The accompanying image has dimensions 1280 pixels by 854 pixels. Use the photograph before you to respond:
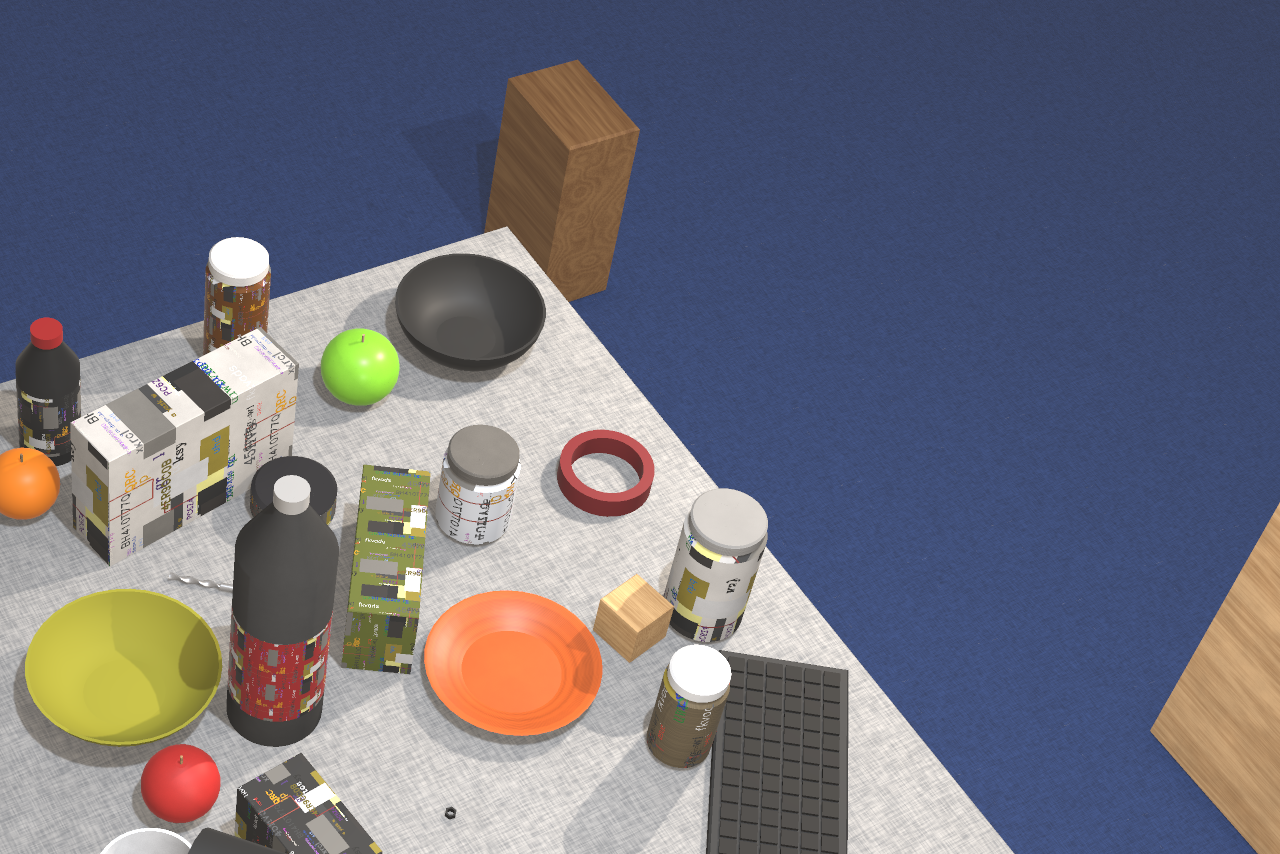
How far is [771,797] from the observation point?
6.898 feet

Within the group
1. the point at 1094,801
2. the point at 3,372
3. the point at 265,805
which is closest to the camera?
the point at 265,805

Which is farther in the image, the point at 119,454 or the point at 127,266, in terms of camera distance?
the point at 127,266

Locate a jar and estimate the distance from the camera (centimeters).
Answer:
(689, 706), 205.3 centimeters

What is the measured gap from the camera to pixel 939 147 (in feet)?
13.86

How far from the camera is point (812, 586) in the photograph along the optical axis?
344.6 centimetres

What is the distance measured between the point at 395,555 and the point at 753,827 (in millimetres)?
419

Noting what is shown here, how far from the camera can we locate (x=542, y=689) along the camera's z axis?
2159mm

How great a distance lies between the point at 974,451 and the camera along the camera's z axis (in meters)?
3.70

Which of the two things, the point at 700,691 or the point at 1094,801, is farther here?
the point at 1094,801

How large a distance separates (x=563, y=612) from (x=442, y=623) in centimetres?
12.0

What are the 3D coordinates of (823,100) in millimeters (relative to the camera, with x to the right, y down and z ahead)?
(346, -615, 4262)

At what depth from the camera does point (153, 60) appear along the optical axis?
13.194ft

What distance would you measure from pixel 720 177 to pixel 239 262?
1.89 m

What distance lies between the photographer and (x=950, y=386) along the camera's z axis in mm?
3794

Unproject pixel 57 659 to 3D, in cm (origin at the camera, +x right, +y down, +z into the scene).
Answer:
(-53.4, 21.3, 207.3)

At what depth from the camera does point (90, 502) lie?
7.025 feet

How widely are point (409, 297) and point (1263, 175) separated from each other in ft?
7.85
